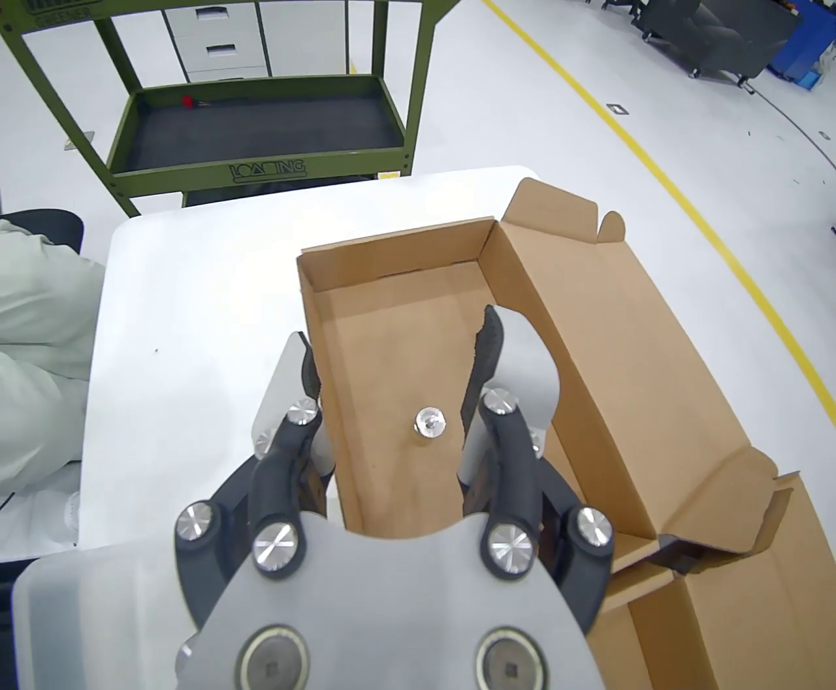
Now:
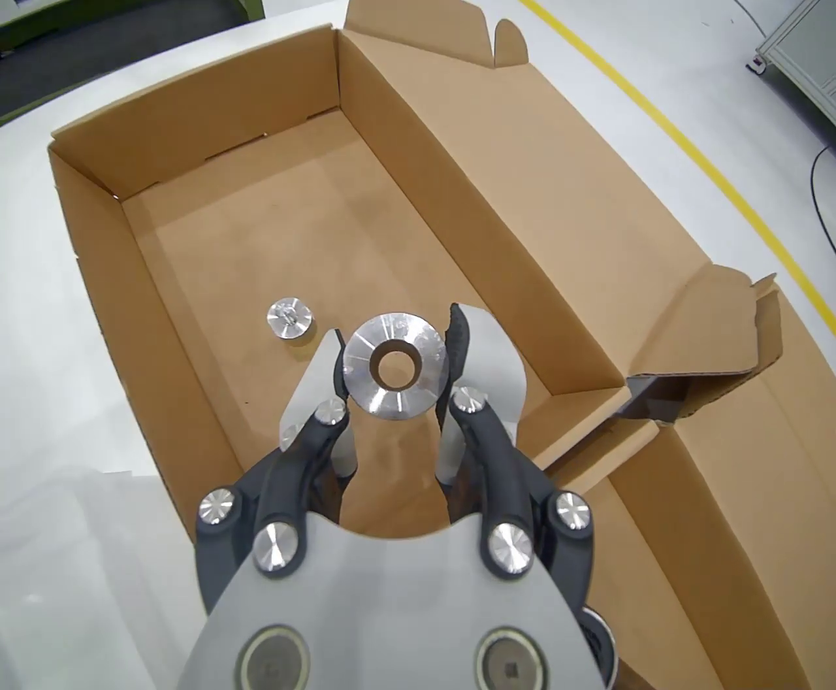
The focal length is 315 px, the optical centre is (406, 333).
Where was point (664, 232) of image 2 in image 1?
[713, 410]
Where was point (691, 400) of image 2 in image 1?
[704, 560]
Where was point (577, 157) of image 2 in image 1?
[649, 333]
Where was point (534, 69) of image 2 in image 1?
[627, 246]
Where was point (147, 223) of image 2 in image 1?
[331, 314]
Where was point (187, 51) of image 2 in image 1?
[375, 186]
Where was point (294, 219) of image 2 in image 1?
[431, 337]
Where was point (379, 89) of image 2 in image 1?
[517, 271]
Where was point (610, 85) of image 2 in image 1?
[690, 226]
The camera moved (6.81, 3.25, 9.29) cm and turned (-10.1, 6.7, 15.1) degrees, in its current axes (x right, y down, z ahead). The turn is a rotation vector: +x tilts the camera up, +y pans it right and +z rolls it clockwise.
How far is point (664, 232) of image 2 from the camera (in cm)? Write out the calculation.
In image 1: (713, 410)
Lens distortion: too large to triangulate
Depth ≈ 28.7 cm
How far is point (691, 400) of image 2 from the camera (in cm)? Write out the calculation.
In image 1: (704, 560)
Lens distortion: too large to triangulate
Depth ≈ 15.7 cm
